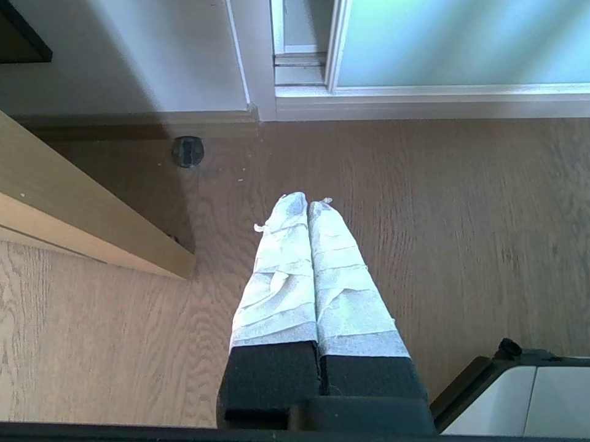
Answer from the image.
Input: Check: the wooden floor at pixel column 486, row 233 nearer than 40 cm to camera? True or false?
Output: false
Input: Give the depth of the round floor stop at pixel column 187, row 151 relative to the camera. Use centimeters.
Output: 75.0 cm
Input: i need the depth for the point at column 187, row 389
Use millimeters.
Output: 643 mm
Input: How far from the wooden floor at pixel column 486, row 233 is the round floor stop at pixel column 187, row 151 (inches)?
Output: 22.2 in
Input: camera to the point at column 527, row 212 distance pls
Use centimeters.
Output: 73.9 cm
